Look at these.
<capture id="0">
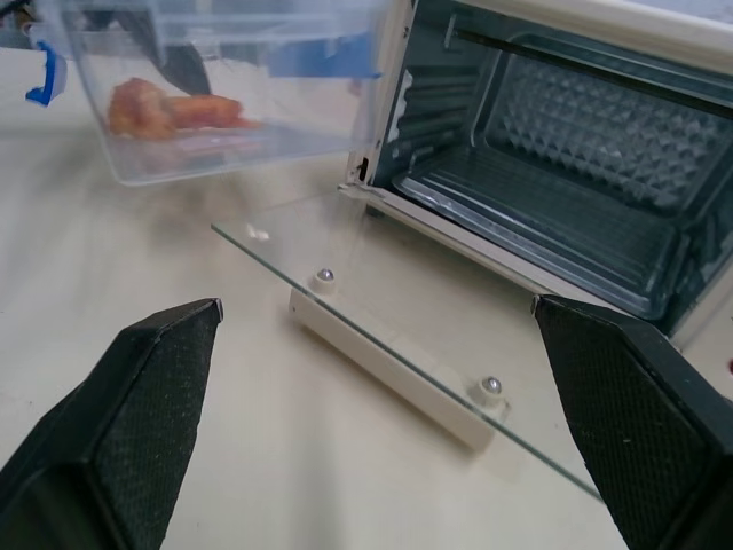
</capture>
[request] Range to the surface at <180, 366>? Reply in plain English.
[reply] 8.0 centimeters from the camera.
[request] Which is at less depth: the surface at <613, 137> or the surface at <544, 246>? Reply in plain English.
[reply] the surface at <544, 246>
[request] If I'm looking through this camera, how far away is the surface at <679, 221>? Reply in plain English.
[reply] 39.0 centimeters.
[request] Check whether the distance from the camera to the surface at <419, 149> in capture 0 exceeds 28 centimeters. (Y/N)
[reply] Y
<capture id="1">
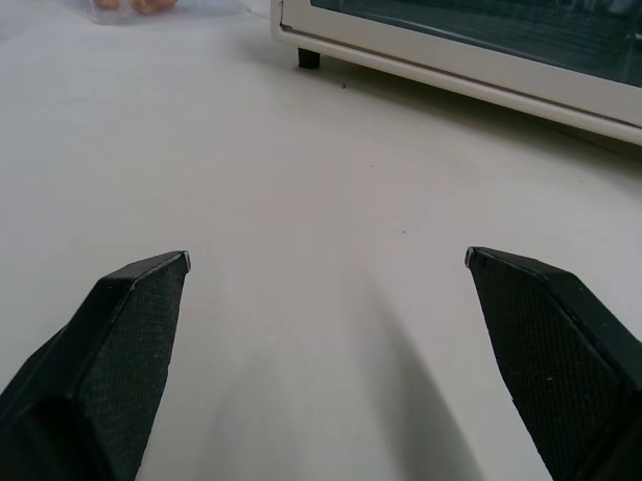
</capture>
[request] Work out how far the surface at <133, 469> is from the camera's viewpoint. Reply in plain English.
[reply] It's roughly 6.9 centimeters from the lens.
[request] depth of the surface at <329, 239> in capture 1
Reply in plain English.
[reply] About 17.4 centimeters.
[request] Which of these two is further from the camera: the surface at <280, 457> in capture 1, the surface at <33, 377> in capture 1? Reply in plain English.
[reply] The surface at <280, 457> in capture 1 is deeper.
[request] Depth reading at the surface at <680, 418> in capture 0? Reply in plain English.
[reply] Depth: 5.9 centimeters.
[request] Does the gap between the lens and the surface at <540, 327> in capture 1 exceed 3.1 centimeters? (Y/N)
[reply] Y
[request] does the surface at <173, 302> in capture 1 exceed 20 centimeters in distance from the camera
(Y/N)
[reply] N
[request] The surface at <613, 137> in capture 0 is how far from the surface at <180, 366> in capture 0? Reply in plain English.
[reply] My estimate is 45.2 centimeters.
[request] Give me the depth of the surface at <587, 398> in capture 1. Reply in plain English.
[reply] Somewhere near 6.3 centimeters.
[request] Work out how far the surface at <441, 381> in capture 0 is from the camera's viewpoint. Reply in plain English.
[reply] Approximately 22.4 centimeters.
